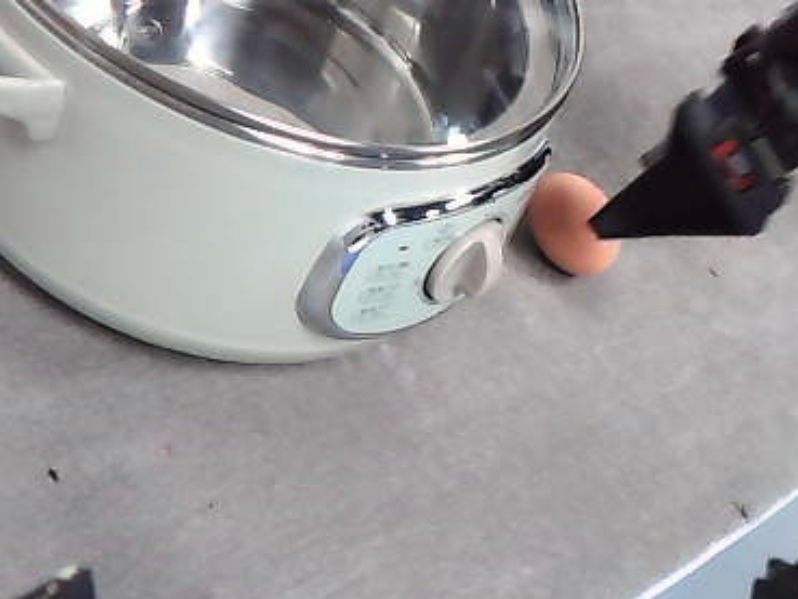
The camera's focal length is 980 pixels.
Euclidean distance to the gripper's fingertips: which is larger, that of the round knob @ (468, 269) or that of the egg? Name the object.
the egg
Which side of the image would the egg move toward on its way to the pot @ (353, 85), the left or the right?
left
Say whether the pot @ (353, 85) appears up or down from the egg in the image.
up
